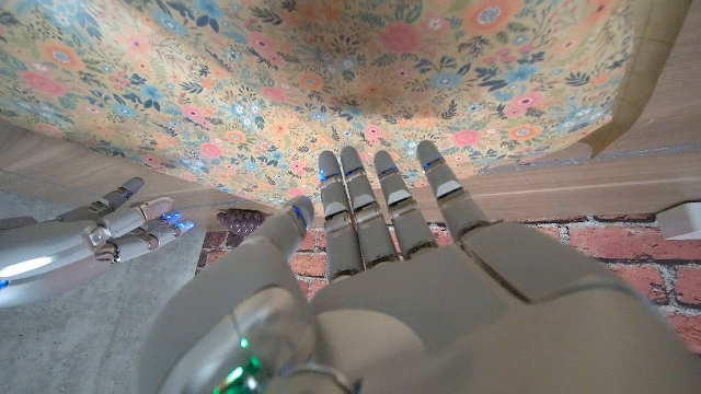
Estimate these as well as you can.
viewer distance to point (578,167) ... 12.1 inches
distant one of point (61,308), point (77,131) ... point (61,308)
point (126,236) depth value ... 10.9 inches
sensor-to-point (551,197) distance ... 16.1 inches
farther from lens, point (147,227) or point (496,164) ... point (147,227)
